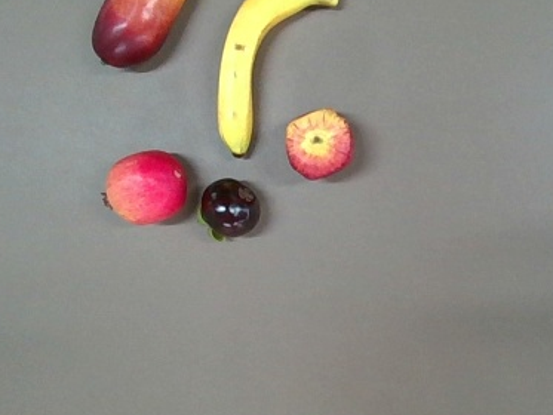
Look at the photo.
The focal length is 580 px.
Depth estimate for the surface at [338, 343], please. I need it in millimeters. 626 millimeters
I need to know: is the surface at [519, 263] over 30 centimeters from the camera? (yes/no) yes
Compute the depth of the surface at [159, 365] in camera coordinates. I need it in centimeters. 66 centimeters
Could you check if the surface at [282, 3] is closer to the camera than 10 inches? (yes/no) no
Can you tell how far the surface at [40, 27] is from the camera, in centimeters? 66 centimeters
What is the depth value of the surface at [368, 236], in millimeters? 615 millimeters
